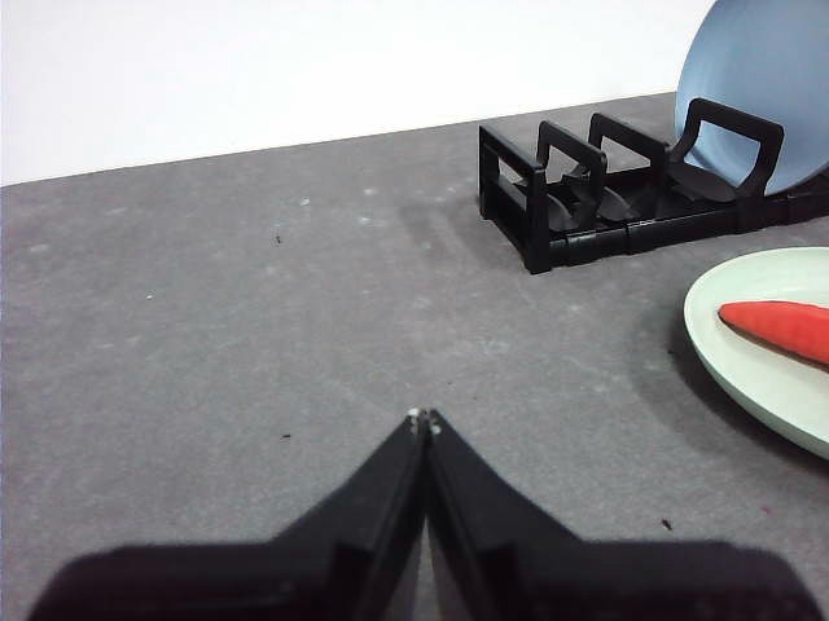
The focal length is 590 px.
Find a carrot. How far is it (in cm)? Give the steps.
Location: (793, 326)
Edge pixels: (772, 343), (782, 302)
Size in pixels = sqrt((782 - 772)^2 + (343 - 302)^2) = 42 px
Real size ≈ 2.4 cm
Depth = focal length * real size / size in pixels = 590 * 2.4 / 42 = 33.7 cm
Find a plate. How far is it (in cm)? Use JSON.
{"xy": [779, 388], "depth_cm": 30.4}
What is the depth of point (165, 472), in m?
0.288
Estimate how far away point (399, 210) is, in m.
0.540
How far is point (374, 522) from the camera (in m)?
0.083
